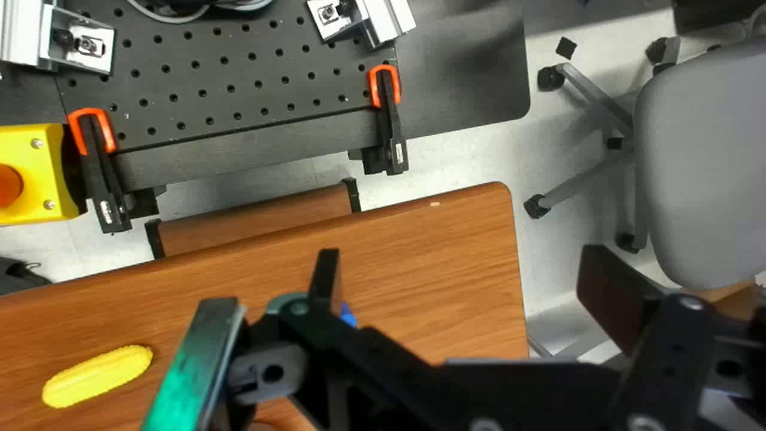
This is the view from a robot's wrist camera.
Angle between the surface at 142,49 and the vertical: 89°
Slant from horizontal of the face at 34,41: 1°
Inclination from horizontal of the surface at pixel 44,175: 2°
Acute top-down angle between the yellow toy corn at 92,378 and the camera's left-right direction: 16°
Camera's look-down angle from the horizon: 73°
